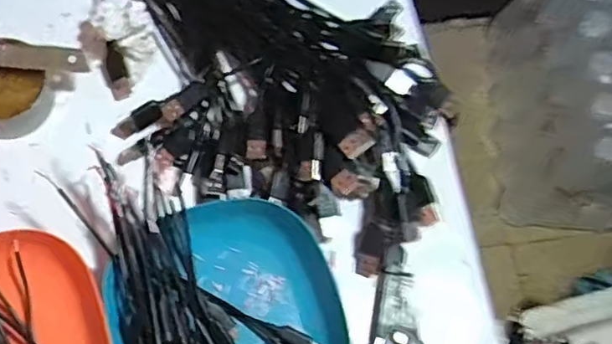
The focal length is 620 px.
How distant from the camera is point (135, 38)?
0.43 meters

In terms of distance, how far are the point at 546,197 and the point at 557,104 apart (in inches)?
4.98

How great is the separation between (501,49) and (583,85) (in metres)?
0.21

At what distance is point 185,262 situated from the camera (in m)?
0.38

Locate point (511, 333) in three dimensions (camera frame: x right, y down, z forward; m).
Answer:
(0.174, 0.144, 0.576)

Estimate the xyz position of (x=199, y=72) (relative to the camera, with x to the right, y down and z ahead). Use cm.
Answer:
(-7.8, -7.0, 44.2)

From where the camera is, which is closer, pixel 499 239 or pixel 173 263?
pixel 173 263

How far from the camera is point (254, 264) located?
0.40 m

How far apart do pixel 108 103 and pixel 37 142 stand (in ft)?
0.19

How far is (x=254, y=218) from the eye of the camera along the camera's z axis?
1.325ft

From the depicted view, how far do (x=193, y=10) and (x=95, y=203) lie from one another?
0.16 metres

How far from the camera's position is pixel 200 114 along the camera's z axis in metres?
0.43

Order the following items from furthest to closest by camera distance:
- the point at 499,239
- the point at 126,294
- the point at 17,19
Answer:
the point at 499,239, the point at 17,19, the point at 126,294

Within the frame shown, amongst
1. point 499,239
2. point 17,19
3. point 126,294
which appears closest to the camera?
point 126,294

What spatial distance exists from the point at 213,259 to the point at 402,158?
14.6 centimetres

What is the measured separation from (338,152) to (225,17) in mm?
140

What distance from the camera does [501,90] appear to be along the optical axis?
1055 mm

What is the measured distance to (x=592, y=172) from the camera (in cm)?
87.5

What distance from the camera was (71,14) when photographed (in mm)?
457

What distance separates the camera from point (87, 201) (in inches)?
15.81

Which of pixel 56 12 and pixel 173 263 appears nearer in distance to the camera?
pixel 173 263

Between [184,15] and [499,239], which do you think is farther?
[499,239]

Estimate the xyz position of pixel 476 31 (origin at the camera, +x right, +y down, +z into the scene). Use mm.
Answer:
(262, -223, 1111)
